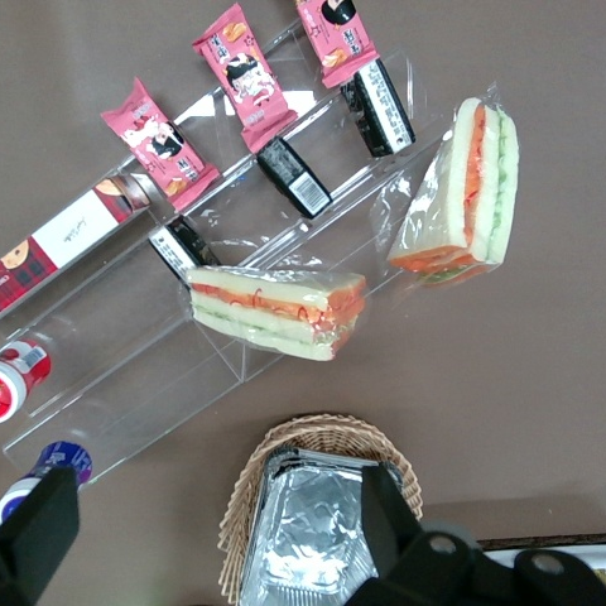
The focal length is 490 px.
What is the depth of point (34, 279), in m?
0.462
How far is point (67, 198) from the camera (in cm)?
55.4
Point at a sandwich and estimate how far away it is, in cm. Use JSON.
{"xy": [301, 314], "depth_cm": 33.3}
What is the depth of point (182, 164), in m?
0.484
